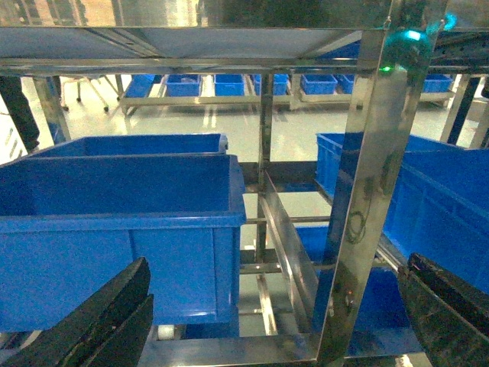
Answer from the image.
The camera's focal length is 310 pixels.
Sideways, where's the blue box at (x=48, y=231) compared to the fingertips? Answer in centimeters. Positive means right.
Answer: -25.3
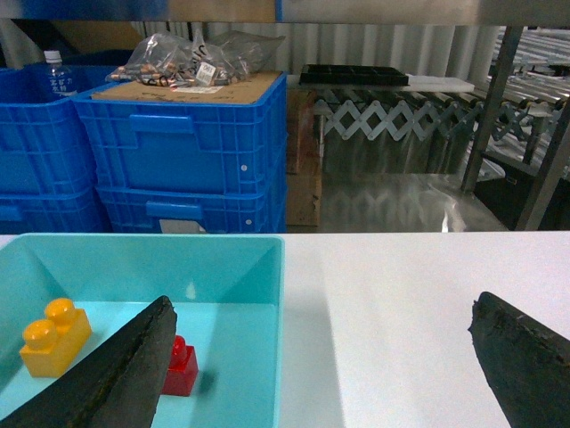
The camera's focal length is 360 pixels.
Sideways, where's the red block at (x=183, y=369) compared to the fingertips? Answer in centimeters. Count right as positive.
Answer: -10.9
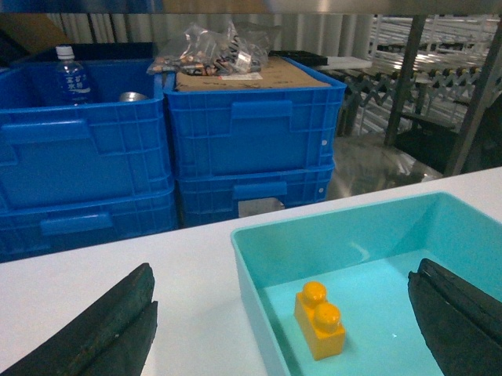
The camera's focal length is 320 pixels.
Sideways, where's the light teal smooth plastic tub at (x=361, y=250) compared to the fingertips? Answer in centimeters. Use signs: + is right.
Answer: 13.7
